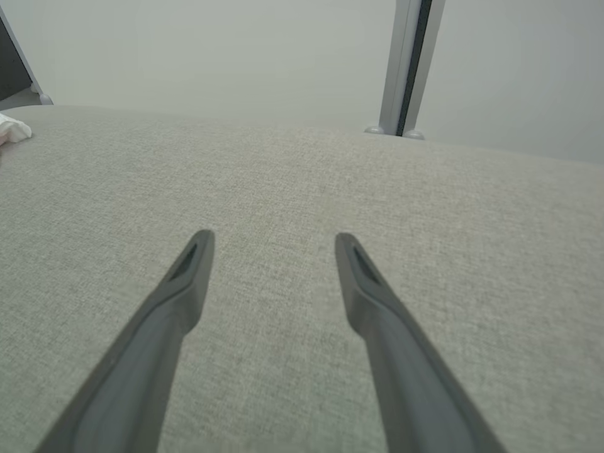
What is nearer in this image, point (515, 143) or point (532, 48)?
point (532, 48)

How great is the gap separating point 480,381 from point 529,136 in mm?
531

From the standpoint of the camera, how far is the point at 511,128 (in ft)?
1.688

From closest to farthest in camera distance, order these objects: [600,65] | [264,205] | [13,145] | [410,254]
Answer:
[410,254] < [264,205] < [13,145] < [600,65]

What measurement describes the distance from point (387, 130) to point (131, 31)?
585mm

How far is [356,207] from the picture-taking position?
20.5cm

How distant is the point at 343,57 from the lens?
0.532m

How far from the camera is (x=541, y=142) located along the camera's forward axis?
51.2 cm

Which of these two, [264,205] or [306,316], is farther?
[264,205]

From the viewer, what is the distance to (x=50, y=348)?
0.429 ft

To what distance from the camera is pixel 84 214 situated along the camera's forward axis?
0.660 feet

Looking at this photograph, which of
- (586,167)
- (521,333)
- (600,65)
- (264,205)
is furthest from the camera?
(600,65)

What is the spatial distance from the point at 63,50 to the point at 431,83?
34.40 inches

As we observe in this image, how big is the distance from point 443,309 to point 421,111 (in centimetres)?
48.8

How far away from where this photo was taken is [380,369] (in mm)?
73

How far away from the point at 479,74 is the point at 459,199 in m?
0.385

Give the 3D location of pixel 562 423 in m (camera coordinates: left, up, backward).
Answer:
(-0.093, -0.070, -0.112)

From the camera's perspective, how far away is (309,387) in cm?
12.0

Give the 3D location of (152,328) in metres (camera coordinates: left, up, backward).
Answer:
(0.034, -0.023, -0.068)

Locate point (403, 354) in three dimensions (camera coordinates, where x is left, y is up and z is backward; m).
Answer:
(-0.022, -0.028, -0.069)

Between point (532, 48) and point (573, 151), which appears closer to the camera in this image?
point (532, 48)

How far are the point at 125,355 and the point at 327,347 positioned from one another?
0.294ft

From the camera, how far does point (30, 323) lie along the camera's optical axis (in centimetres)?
13.9
